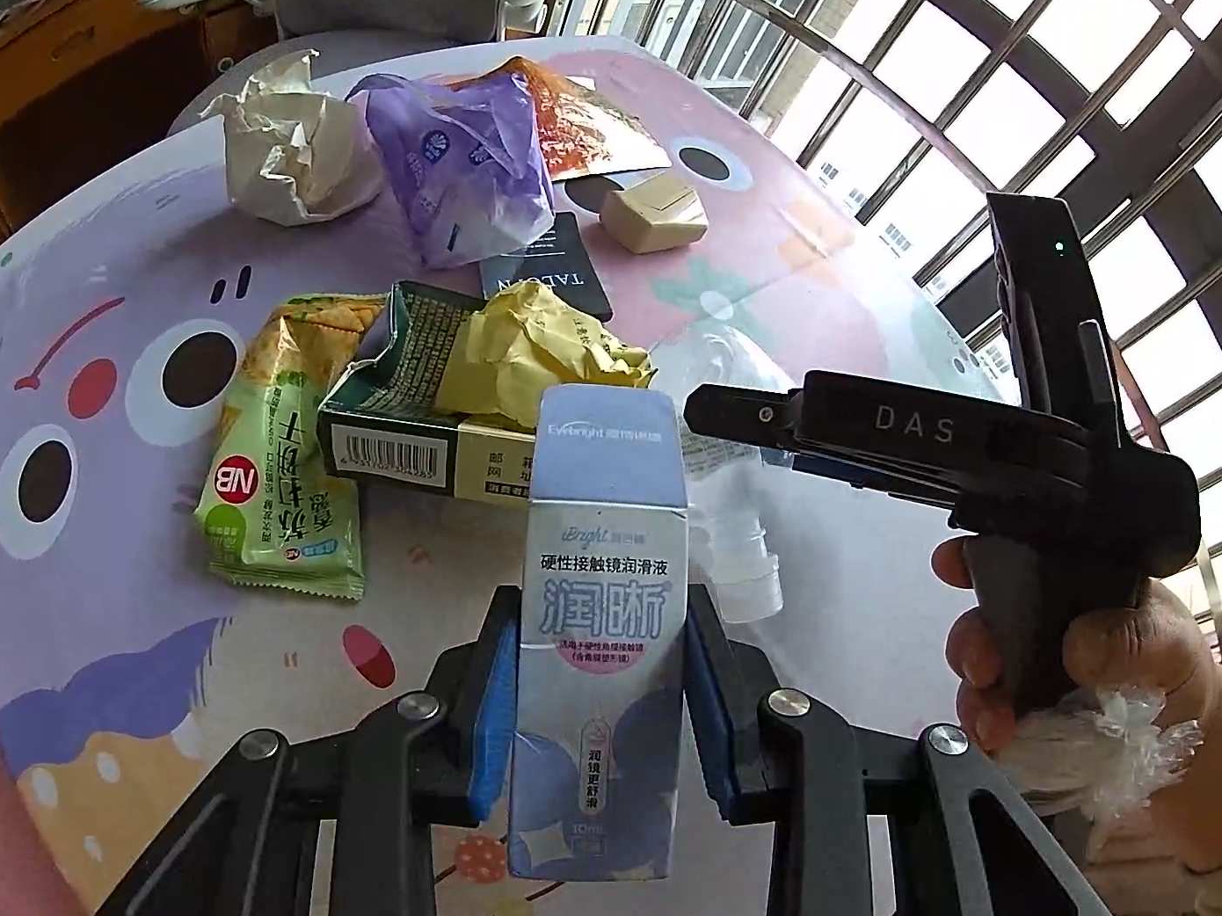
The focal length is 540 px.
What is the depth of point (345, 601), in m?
0.198
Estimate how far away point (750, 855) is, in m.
0.193
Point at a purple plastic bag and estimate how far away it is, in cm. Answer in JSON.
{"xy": [461, 167], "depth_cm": 23.2}
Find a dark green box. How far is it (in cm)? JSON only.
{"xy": [399, 432], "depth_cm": 17.5}
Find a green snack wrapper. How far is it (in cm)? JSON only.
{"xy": [280, 448], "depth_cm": 18.9}
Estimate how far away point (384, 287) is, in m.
0.259
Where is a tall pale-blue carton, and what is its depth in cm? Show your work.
Location: (598, 642)
Opposite edges: (519, 631), (682, 637)
Apparent span = √((682 - 519)² + (637 - 631)²) = 163 px
Physical span ≈ 3.3 cm
Depth = focal length × physical span / apparent span = 540 × 3.3 / 163 = 10.9 cm
